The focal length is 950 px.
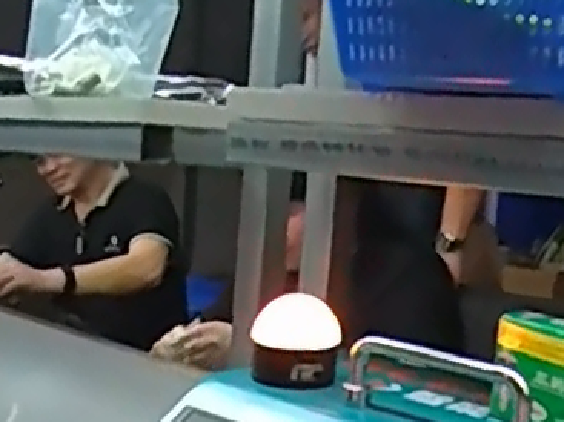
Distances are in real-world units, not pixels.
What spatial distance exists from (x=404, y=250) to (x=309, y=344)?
101.0cm

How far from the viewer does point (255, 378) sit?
546mm

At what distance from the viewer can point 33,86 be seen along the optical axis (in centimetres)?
85.3

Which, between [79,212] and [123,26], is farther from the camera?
[79,212]

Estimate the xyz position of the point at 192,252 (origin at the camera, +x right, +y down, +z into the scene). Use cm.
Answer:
(-20.4, 9.6, 222.3)

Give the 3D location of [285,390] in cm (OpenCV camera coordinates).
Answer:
(0.2, 10.1, 53.7)

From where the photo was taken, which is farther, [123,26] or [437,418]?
[123,26]

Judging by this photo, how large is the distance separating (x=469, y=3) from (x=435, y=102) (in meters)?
0.06

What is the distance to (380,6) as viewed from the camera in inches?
19.82

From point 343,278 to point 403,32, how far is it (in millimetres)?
1013

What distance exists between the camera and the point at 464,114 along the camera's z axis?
0.50 meters

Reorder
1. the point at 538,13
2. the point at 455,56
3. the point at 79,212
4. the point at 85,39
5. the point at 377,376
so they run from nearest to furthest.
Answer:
1. the point at 538,13
2. the point at 455,56
3. the point at 377,376
4. the point at 85,39
5. the point at 79,212

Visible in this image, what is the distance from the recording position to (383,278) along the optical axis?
155.2 centimetres

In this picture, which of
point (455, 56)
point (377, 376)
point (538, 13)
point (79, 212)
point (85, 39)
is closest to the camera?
point (538, 13)

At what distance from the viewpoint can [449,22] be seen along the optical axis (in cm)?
47.9

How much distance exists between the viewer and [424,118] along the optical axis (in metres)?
0.52

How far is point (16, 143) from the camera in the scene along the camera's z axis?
84.4 centimetres

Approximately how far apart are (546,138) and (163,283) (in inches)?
71.76

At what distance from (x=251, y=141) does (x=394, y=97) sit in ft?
0.43

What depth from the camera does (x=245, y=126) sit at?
0.62 meters

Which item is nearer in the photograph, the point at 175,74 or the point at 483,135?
the point at 483,135

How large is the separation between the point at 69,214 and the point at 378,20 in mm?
2129

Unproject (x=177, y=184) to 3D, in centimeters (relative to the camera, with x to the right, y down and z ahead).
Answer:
(-26.0, -6.6, 242.2)
